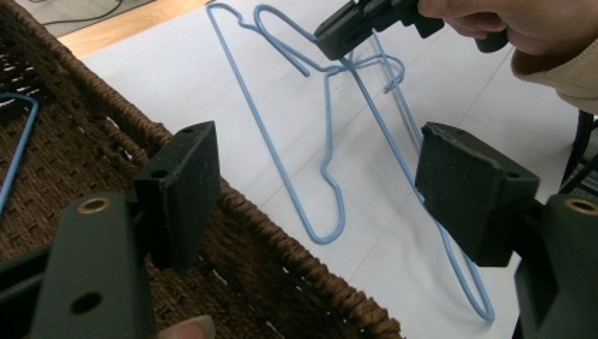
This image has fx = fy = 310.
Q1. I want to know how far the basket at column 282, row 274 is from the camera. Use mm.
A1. Depth: 131 mm.

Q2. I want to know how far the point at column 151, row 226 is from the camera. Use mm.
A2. Depth: 78 mm.

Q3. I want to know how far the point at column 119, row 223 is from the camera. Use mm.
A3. Depth: 67 mm.

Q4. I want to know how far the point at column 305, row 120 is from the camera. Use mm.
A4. Depth: 324 mm.

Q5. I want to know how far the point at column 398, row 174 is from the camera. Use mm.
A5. Depth: 289 mm.

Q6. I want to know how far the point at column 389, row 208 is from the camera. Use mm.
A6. Depth: 266 mm.

